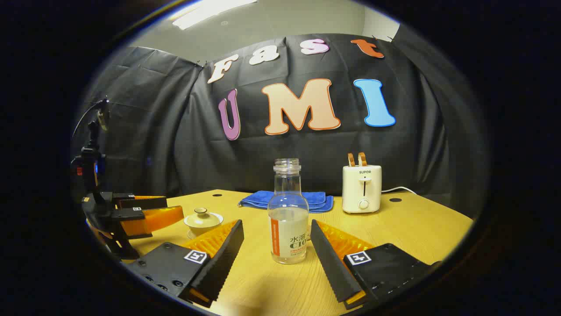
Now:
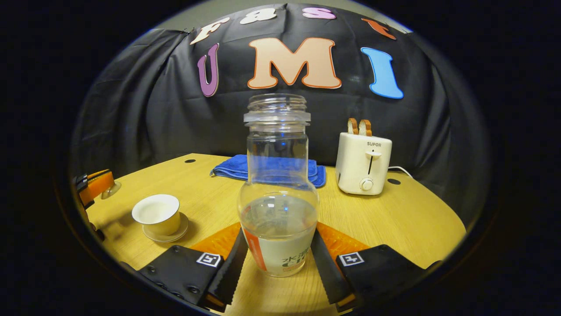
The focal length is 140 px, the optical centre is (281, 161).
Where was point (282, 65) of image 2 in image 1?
[291, 111]
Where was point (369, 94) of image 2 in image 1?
[365, 127]
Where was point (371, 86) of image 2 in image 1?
[365, 119]
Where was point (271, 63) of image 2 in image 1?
[282, 110]
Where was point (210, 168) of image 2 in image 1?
[237, 201]
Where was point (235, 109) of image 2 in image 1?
[255, 152]
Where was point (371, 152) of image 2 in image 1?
[363, 178]
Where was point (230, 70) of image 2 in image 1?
[249, 116]
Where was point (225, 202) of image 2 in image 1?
[252, 223]
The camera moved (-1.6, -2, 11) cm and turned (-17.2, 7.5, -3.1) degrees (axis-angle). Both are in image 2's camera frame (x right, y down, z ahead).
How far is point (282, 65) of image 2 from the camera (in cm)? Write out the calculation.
Same point in image 1: (291, 111)
Lens distortion: too large to triangulate
Estimated depth ≈ 44.5 cm
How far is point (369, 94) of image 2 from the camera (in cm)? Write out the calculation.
Same point in image 1: (365, 127)
Lens distortion: too large to triangulate
Estimated depth ≈ 40.5 cm
